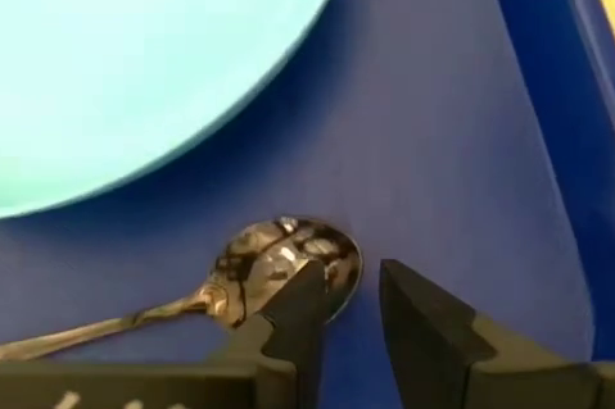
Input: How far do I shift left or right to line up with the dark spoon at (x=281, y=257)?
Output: That's 2.0 cm to the left.
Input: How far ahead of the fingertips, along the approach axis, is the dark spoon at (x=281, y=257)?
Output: 2.3 cm along the approach axis.
